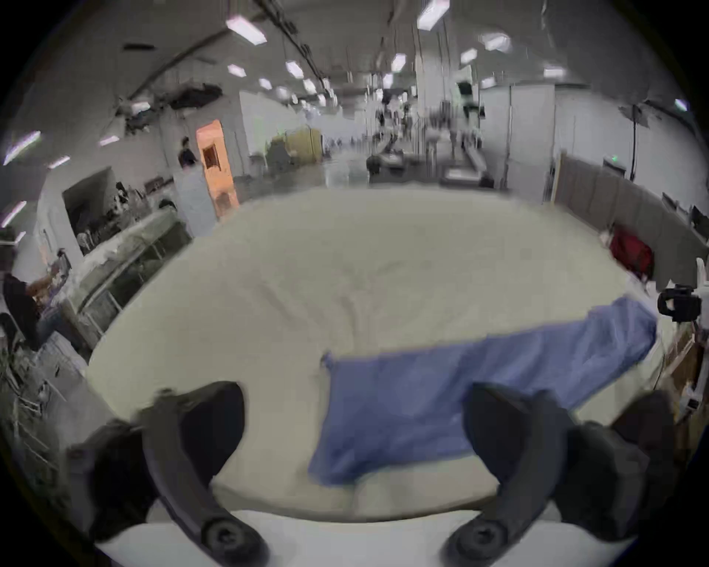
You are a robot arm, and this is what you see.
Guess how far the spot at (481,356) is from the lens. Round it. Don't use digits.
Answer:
Twenty-six centimetres
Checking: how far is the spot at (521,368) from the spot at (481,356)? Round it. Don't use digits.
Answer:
Seven centimetres
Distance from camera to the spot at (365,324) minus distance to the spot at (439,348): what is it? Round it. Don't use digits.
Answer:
Five centimetres
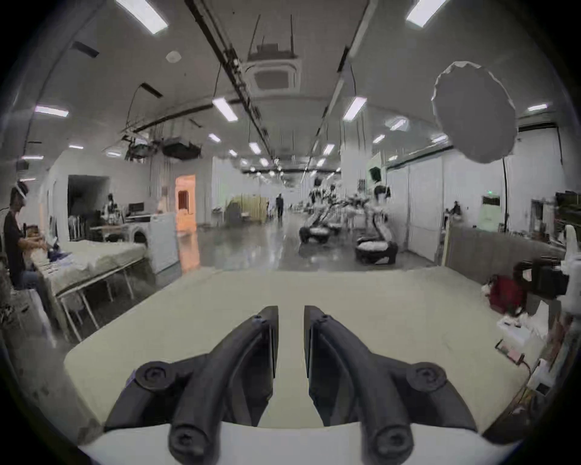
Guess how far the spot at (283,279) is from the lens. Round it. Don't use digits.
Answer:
One hundred three centimetres
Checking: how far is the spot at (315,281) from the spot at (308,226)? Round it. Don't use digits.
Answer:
Three hundred eight centimetres
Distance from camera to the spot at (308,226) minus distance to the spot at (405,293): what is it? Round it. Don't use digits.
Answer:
Three hundred twenty-seven centimetres
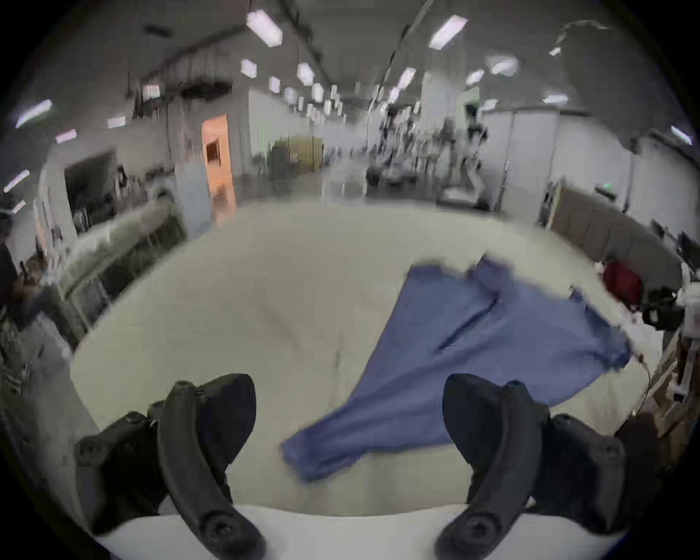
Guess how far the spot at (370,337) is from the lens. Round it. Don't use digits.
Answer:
Thirty-five centimetres
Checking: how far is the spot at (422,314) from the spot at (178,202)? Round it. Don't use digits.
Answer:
Two hundred fifty-six centimetres
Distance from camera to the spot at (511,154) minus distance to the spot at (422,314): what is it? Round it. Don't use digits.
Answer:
One hundred eighty-two centimetres
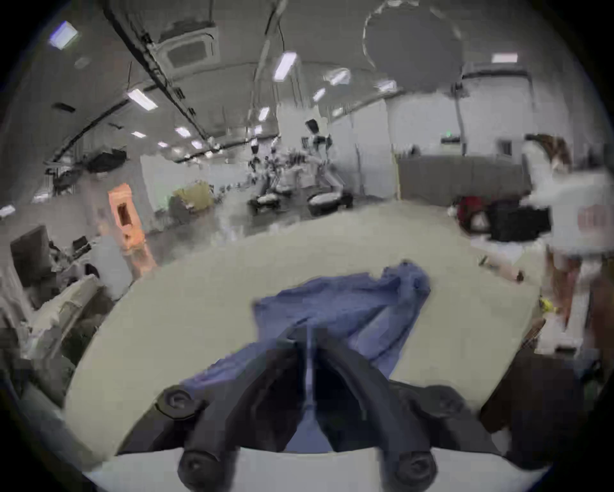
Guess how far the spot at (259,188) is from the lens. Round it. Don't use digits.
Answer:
Three hundred seventy-one centimetres
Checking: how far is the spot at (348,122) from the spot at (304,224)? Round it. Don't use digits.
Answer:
Three hundred twenty-one centimetres
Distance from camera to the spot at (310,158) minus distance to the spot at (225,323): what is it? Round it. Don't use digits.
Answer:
One hundred ninety-five centimetres
